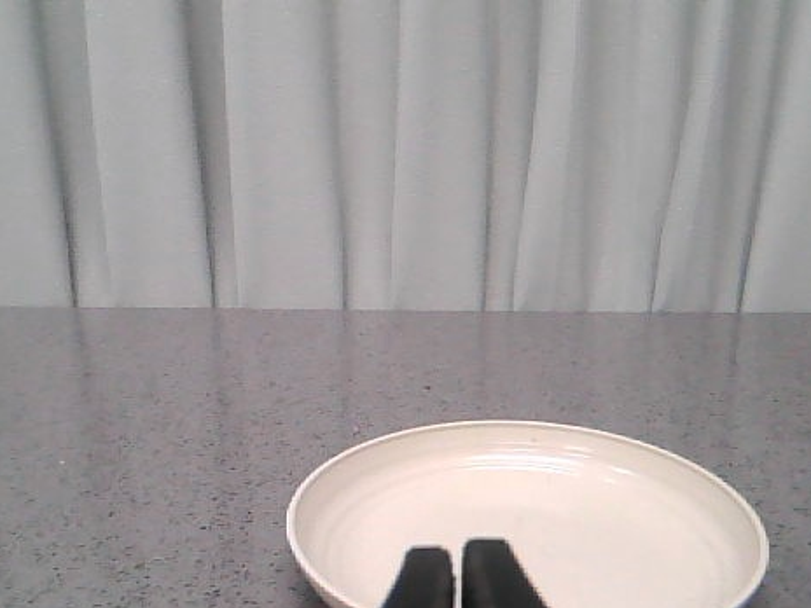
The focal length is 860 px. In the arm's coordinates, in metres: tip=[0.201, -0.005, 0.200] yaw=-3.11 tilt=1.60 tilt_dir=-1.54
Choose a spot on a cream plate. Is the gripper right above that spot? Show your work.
Cream plate: pixel (612, 523)
Where the gripper would land: below the picture
Offset right in the picture: about 0.083 m
Offset up in the picture: about 0.250 m
Picture right, in the arm's axes = (cos(yaw), sin(yaw)) = (cos(-3.11), sin(-3.11)) = (-1.000, -0.032)
Picture up, in the arm's axes = (-sin(yaw), cos(yaw)) = (0.032, -1.000)
Move = offset right * picture right + offset up * picture up = 0.083 * (-1.000, -0.032) + 0.250 * (0.032, -1.000) = (-0.075, -0.253) m
New position = tip + move = (0.201, -0.005) + (-0.075, -0.253) = (0.126, -0.258) m
Distance to move = sqrt((-0.075)^2 + (-0.253)^2) = 0.264 m
Lined up (within 0.02 m)? 0.264 >= 0.02, so no
